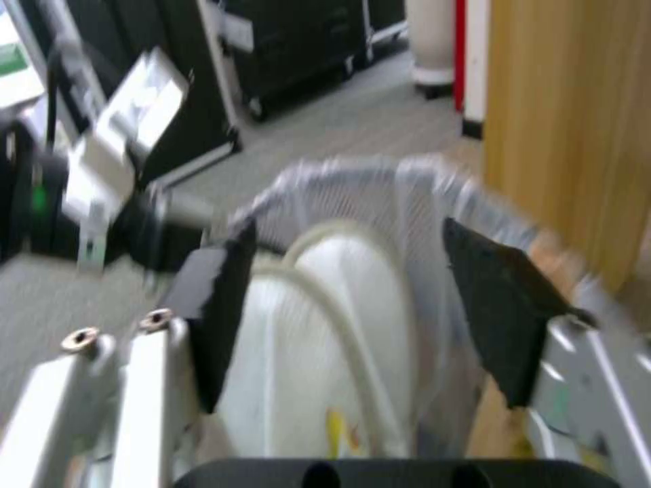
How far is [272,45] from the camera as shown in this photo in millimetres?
1657

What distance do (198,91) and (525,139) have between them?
1450 mm

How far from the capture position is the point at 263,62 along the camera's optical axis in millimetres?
1652

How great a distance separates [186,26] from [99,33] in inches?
12.37

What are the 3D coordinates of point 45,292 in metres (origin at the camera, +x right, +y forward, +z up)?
(-0.985, 1.126, -0.128)

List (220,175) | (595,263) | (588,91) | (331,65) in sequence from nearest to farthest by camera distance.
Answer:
(588,91), (595,263), (220,175), (331,65)

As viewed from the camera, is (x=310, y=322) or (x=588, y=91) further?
(x=588, y=91)

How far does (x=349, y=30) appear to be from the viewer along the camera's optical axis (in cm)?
190.2

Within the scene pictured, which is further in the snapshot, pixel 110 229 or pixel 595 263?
pixel 595 263

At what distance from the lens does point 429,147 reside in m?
1.123

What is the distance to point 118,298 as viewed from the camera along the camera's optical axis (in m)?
1.003

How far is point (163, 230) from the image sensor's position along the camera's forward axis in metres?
0.189

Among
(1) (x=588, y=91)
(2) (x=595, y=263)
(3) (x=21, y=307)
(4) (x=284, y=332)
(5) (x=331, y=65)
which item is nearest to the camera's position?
(4) (x=284, y=332)

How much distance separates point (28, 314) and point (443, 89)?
1.681 metres

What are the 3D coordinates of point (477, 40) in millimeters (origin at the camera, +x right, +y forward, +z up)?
(445, 958, 452)

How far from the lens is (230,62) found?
1631mm

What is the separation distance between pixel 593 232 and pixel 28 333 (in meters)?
1.383

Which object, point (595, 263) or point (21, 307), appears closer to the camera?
point (595, 263)

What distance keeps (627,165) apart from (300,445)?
1.644 feet

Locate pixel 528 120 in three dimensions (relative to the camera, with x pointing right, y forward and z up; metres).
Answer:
(0.170, 0.272, 0.078)

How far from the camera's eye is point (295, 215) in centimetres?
20.9

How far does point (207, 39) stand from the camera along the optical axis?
141.1 centimetres

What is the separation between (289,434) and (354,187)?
0.110 meters
